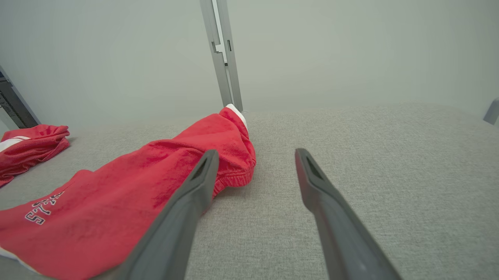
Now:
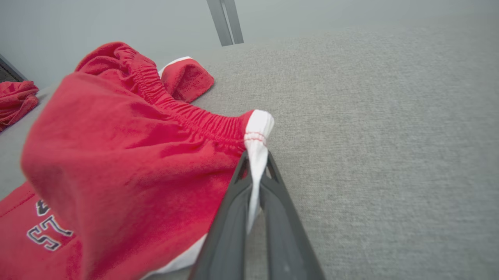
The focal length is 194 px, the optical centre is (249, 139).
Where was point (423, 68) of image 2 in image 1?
[367, 143]
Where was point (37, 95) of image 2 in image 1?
[66, 137]
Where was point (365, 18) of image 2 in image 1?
[337, 97]
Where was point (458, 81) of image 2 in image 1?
[388, 153]
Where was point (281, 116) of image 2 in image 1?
[277, 170]
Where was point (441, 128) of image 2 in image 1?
[374, 182]
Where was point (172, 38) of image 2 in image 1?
[183, 100]
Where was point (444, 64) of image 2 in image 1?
[380, 141]
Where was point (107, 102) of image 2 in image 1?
[174, 155]
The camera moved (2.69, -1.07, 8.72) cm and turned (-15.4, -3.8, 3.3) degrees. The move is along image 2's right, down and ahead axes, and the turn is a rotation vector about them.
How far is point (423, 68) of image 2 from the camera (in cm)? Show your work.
Match in image 1: (367, 143)
Lens distortion: too large to triangulate
Depth by eye ≈ 18.0 cm
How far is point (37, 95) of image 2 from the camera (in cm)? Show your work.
Match in image 1: (66, 137)
Lens distortion: too large to triangulate
Depth by eye ≈ 38.5 cm
